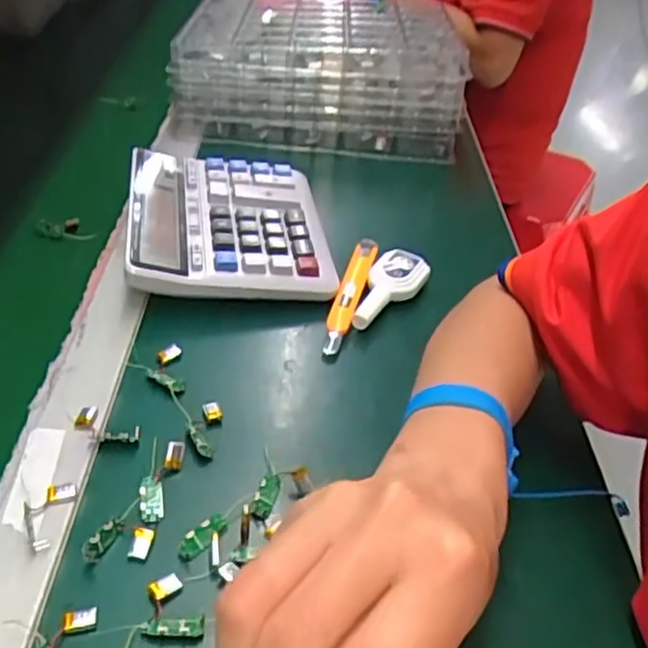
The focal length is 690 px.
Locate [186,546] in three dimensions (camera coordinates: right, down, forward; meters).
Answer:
(-0.070, 0.113, 0.352)

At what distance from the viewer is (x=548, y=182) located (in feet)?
3.851

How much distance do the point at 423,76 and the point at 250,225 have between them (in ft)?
0.869

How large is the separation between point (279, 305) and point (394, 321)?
0.285ft

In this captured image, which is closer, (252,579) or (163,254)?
(252,579)

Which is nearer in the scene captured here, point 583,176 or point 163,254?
point 163,254

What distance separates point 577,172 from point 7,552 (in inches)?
44.51

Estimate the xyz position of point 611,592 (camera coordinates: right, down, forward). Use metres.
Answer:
(0.144, 0.135, 0.350)

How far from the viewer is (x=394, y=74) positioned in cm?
67.8

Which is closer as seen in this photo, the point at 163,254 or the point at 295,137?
the point at 163,254

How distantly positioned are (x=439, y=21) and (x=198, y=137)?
28.2 cm

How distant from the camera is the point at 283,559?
193mm

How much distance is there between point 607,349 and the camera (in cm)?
34.6

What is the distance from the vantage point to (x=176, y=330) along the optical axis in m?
0.495

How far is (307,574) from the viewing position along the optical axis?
0.622 ft

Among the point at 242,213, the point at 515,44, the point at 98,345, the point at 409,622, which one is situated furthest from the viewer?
the point at 515,44

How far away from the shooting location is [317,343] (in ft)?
1.624

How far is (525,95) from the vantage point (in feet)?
3.270

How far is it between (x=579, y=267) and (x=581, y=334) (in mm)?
34

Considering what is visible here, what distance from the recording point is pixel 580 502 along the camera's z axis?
1.278 ft

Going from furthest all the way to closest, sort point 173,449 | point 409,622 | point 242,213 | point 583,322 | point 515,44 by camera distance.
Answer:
1. point 515,44
2. point 242,213
3. point 173,449
4. point 583,322
5. point 409,622

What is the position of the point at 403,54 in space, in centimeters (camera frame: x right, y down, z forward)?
(7.4, -25.2, 65.3)

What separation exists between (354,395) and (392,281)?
99mm
